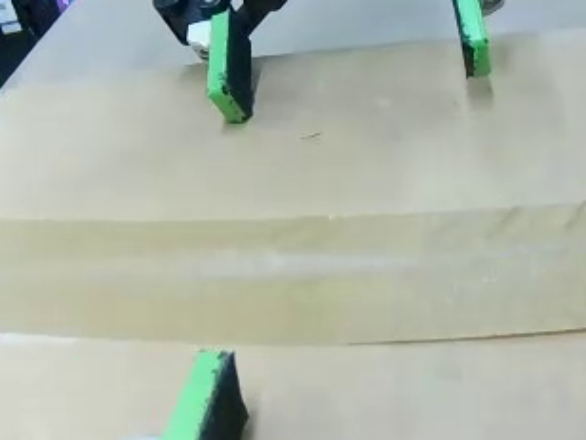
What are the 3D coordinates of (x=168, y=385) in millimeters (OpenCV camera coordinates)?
(-31, 40, 162)

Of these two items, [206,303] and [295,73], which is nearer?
[206,303]

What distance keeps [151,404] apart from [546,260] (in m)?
0.108

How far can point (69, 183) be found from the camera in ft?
0.783

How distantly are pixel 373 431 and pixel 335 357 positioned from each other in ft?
0.074

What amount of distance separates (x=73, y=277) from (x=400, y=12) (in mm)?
394

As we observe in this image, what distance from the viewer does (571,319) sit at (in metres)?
0.153

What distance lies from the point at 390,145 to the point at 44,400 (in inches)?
5.49

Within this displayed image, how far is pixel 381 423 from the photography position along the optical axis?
145mm

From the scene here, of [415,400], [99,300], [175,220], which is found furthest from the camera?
[175,220]

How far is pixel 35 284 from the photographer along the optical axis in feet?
0.647

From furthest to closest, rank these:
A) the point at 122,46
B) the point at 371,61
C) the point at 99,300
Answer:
the point at 122,46 > the point at 371,61 > the point at 99,300

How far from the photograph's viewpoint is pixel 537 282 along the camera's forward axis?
164 mm

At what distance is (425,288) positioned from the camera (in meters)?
0.175

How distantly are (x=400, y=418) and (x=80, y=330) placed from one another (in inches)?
3.50

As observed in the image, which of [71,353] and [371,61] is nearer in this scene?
[71,353]

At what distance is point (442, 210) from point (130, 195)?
0.108 metres

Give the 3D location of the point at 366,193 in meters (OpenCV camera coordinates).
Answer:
(0.023, -0.008, 0.218)

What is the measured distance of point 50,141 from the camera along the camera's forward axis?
26.6 cm

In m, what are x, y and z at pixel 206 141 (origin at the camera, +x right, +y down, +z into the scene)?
(-0.033, -0.029, 0.256)

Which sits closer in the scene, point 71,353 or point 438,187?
point 71,353

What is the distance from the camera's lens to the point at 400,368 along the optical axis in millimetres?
155

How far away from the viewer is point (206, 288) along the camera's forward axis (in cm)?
20.2
